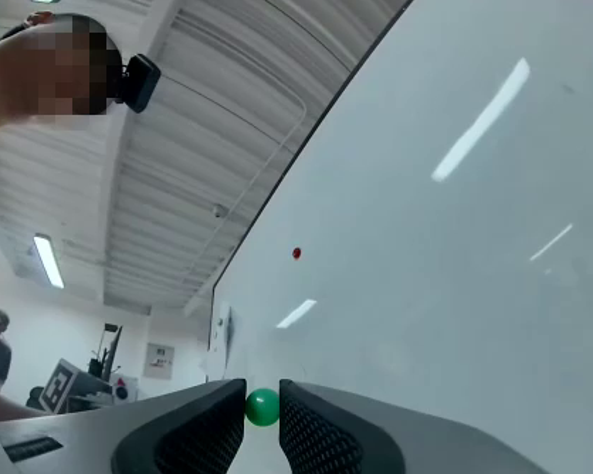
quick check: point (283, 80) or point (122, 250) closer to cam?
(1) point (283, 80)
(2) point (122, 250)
1
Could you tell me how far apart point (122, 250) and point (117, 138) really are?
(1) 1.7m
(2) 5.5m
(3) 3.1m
1
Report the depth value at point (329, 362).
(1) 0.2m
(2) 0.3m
2
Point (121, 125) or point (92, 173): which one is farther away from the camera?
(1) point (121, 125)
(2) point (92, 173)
2
